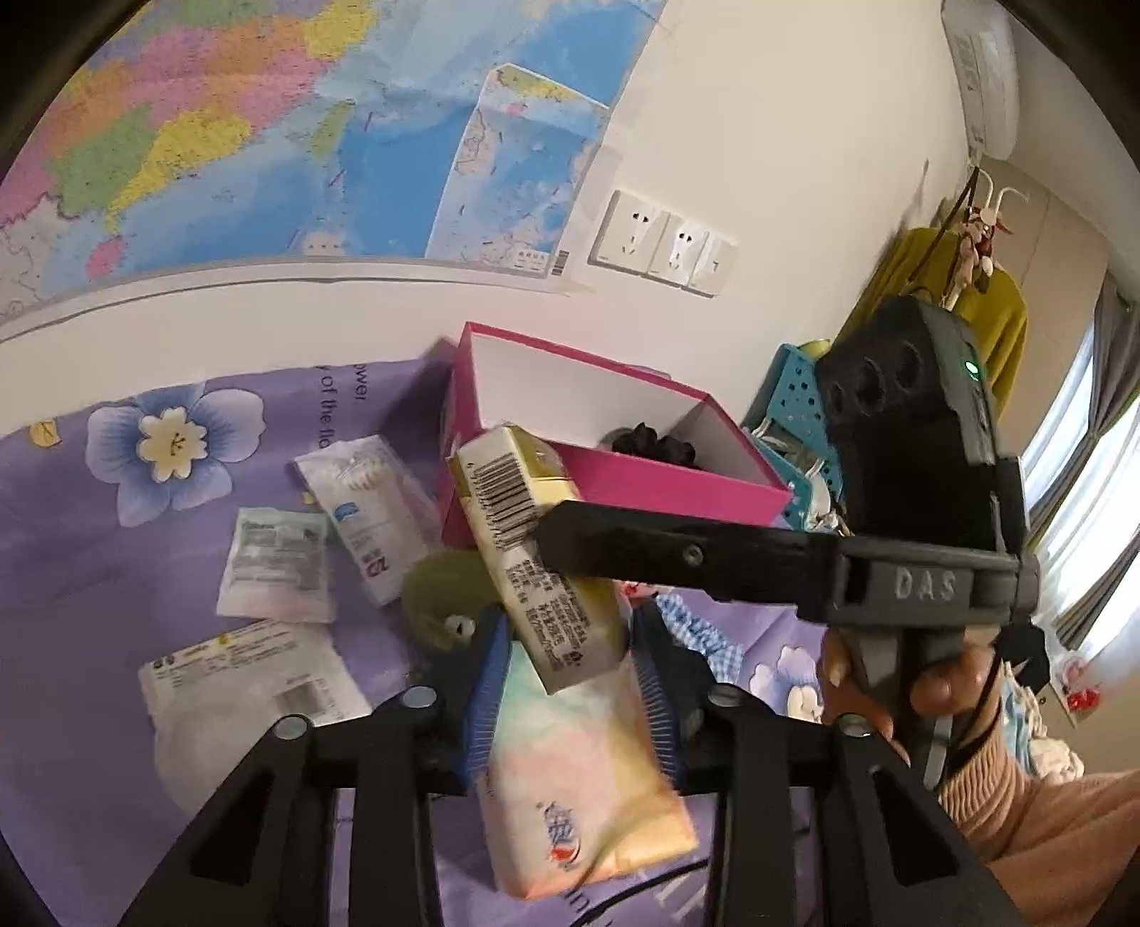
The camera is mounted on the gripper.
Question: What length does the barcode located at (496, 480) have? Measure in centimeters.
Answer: Roughly 2.4 centimeters at its longest.

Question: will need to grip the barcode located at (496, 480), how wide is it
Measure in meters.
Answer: 0.013 meters, roughly.

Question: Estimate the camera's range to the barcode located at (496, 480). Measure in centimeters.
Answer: The camera is 11.8 centimeters from the barcode located at (496, 480).

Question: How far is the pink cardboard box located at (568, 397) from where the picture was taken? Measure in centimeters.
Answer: Roughly 43.6 centimeters from the viewpoint.

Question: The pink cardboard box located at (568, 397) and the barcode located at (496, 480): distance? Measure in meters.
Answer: Estimated: 0.334 meters.

